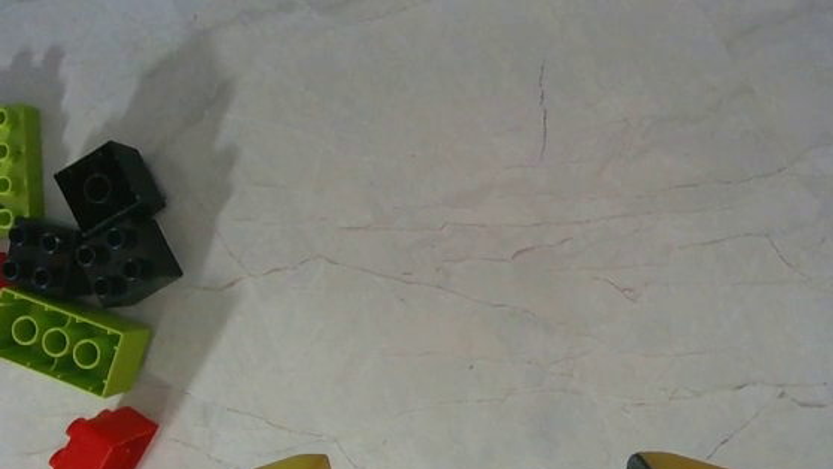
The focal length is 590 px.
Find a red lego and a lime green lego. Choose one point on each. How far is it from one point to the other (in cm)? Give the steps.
Red lego: at (100, 456), depth ≈ 25.2 cm
Lime green lego: at (91, 348), depth ≈ 27.0 cm
Difference in the image plane ≈ 4.7 cm
Depth difference = 27.0 - 25.2 = 1.8 cm
Straight-line distance = sqrt(difference in the image plane^2 + depth difference^2) = sqrt(4.7^2 + 1.8^2) = 5.0 cm
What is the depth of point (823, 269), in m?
0.256
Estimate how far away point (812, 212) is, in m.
0.256
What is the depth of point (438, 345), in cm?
27.0
